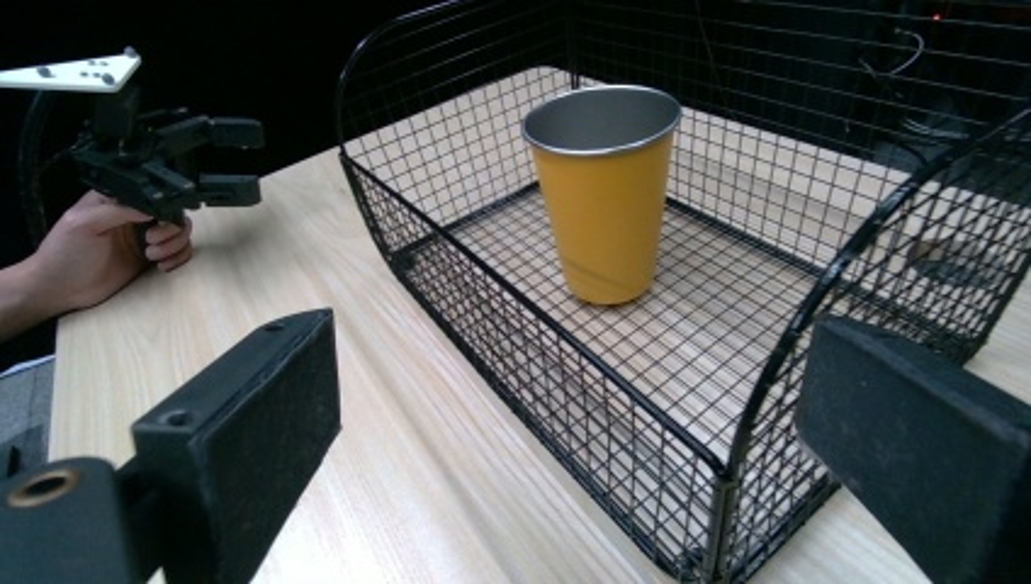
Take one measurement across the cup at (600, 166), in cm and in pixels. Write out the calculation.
Actual size ≈ 13.3 cm
Opposite edges: (600, 86), (600, 305)
Size in the image = 305 - 86 = 219 px
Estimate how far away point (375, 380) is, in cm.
33.1
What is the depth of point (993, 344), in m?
0.276
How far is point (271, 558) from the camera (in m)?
0.253
